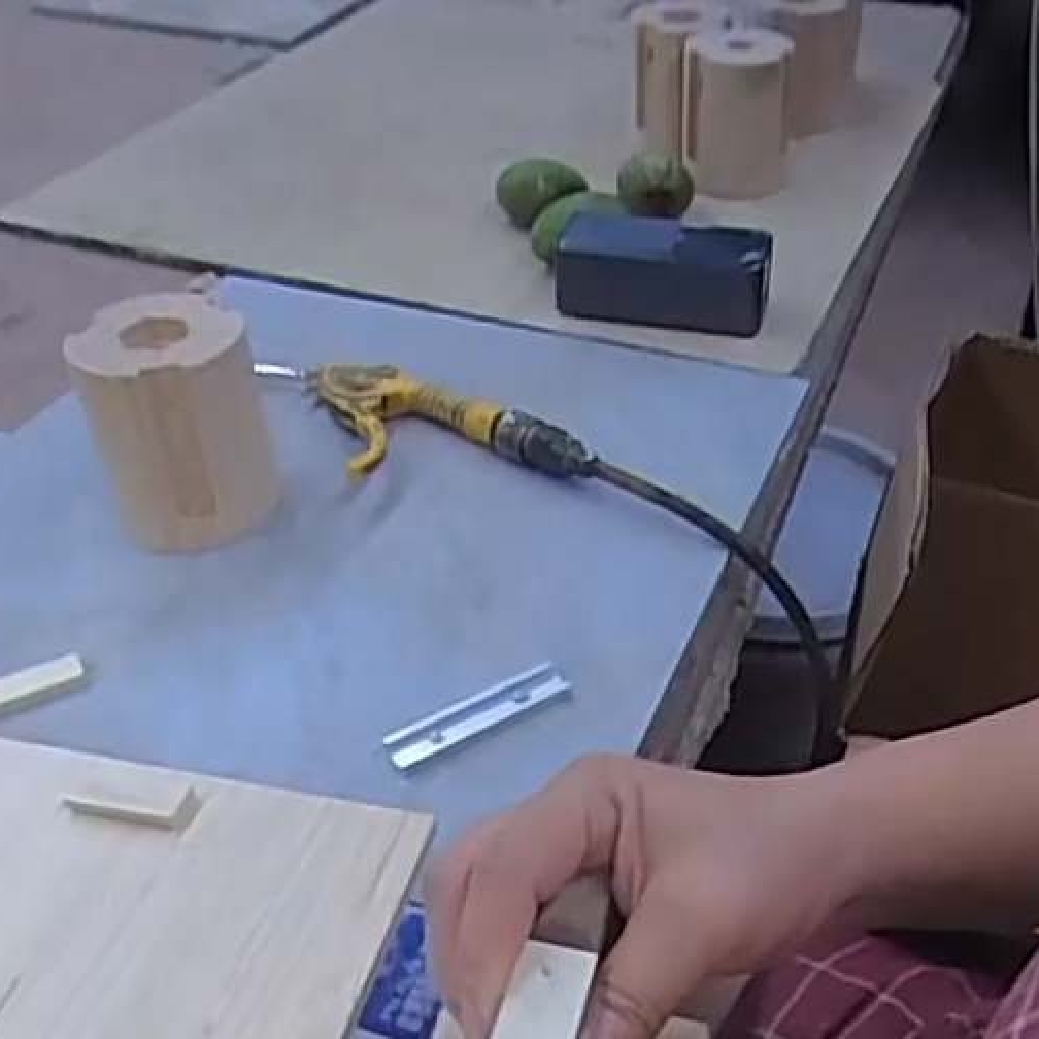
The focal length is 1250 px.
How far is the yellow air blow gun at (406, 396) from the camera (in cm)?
66.9
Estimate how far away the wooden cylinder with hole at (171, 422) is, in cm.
60.1
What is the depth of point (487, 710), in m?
0.517
